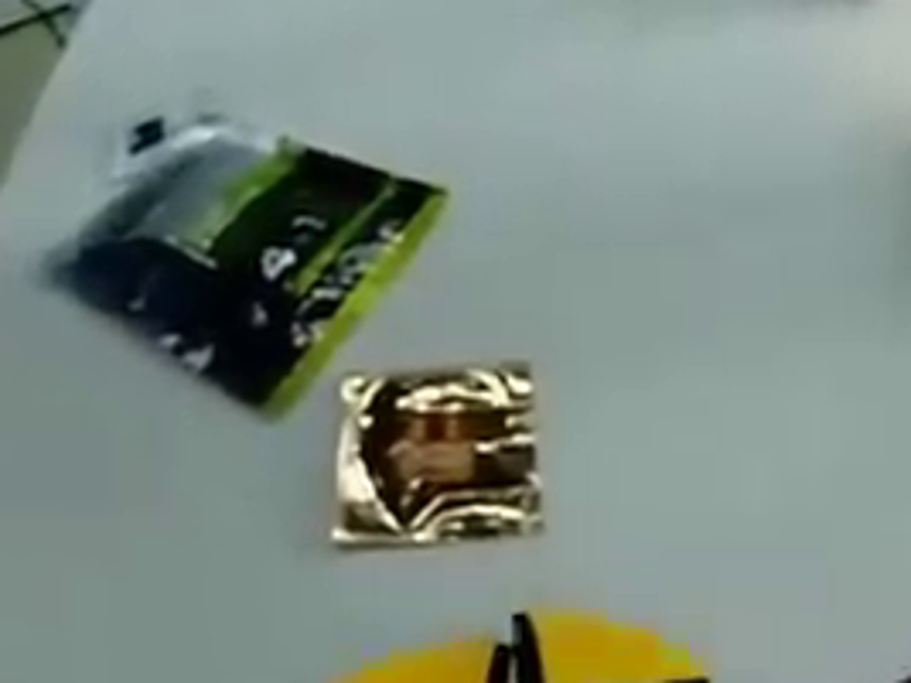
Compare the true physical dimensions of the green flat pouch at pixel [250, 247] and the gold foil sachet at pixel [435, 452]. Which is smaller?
gold foil sachet

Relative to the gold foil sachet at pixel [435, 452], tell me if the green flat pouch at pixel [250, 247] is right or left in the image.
left

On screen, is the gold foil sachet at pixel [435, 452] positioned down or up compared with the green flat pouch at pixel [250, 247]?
down

